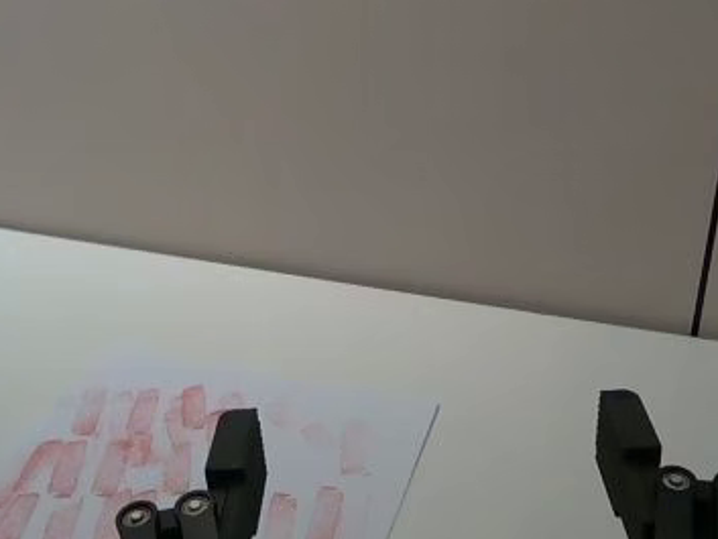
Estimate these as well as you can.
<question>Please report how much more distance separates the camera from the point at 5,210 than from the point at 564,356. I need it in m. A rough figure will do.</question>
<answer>about 0.17 m</answer>
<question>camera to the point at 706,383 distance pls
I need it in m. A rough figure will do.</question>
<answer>about 0.47 m</answer>
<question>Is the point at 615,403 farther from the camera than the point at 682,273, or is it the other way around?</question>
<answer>the point at 682,273</answer>
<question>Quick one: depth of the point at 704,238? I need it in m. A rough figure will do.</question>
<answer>about 0.50 m</answer>
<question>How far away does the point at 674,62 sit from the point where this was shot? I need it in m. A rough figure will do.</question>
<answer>about 0.46 m</answer>
